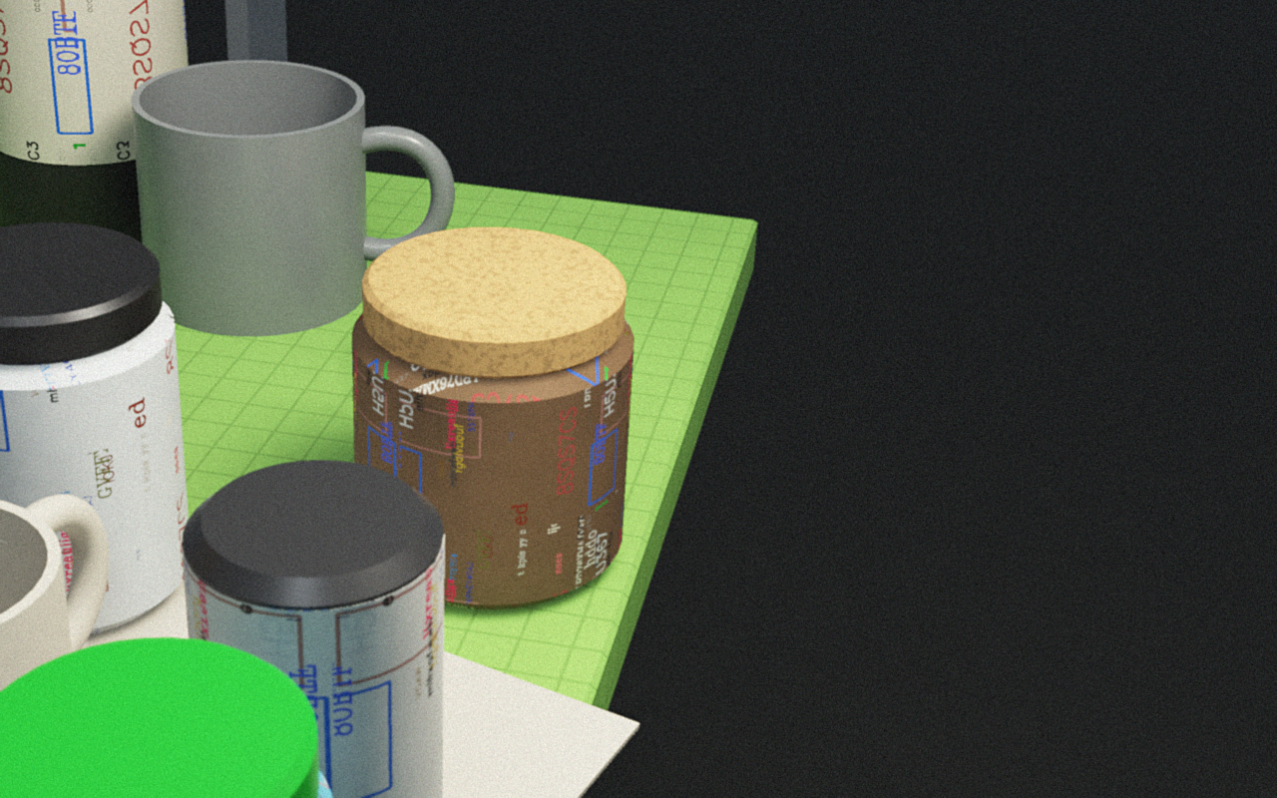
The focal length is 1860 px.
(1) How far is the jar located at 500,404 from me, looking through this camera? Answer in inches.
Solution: 21.4
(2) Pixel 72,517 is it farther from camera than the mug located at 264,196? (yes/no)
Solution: no
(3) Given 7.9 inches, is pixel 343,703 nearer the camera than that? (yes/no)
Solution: no
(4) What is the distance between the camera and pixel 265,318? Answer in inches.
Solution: 29.1
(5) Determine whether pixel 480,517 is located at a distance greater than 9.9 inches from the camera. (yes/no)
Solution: yes
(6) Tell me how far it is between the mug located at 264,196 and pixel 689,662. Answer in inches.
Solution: 52.9
